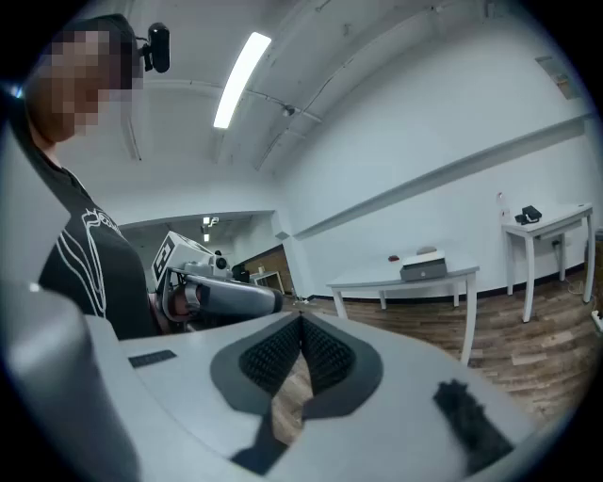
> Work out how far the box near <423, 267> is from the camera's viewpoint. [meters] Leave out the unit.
0.6
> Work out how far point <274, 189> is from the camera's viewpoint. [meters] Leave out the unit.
2.8
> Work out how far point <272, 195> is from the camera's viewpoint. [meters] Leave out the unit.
2.8
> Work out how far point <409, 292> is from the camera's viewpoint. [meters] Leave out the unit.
1.5
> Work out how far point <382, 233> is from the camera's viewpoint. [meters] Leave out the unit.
1.6
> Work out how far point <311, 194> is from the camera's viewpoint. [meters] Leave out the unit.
2.2
